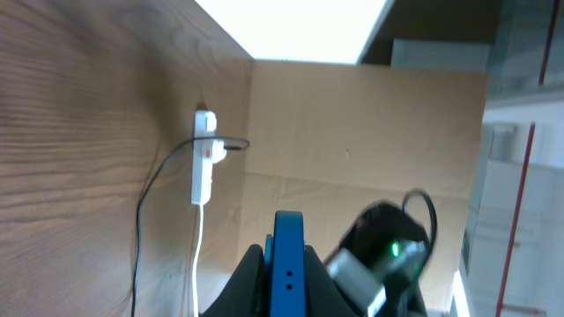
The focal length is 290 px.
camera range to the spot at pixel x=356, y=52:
83.3 cm
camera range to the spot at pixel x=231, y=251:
100.3 cm
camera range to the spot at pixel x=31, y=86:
26.3 cm
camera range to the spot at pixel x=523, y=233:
278.9 cm
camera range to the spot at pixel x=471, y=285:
297.9 cm
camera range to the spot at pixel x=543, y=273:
277.7 cm
